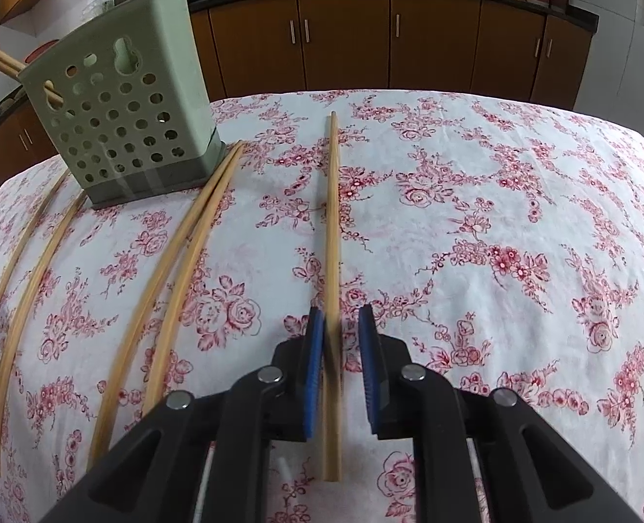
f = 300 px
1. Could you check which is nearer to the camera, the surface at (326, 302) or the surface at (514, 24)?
The surface at (326, 302)
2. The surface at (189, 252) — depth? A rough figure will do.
Around 16 cm
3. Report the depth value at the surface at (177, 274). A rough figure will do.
Around 16 cm
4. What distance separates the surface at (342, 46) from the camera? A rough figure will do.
Around 103 cm
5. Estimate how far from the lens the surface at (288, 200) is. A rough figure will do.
Around 18 cm
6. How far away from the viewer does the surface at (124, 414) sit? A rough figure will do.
Around 11 cm
